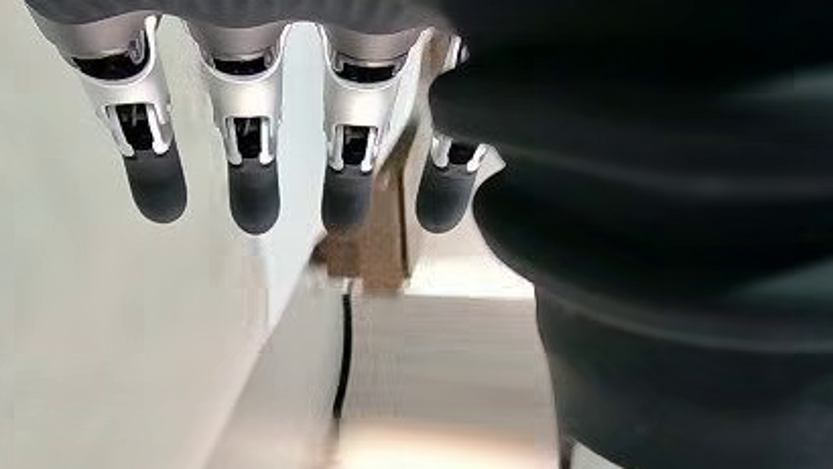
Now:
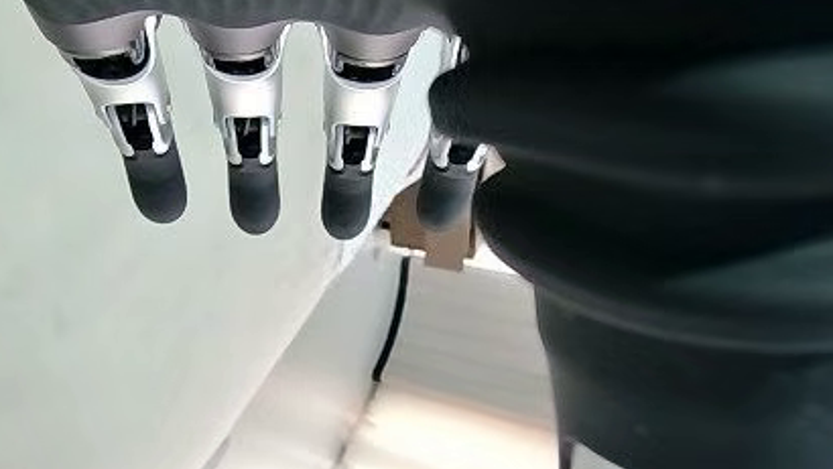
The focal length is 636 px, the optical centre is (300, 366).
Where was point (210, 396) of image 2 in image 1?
out of view
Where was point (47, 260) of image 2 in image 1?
out of view
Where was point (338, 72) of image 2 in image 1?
on the gripper
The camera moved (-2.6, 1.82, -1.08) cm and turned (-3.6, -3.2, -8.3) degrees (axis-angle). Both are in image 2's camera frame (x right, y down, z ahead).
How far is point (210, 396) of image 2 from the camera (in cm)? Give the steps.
Match in image 1: out of view, so can't triangulate
Depth by eye ≈ 56.7 cm
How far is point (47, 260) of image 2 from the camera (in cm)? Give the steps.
Match in image 1: out of view, so can't triangulate
Depth by eye ≈ 36.2 cm
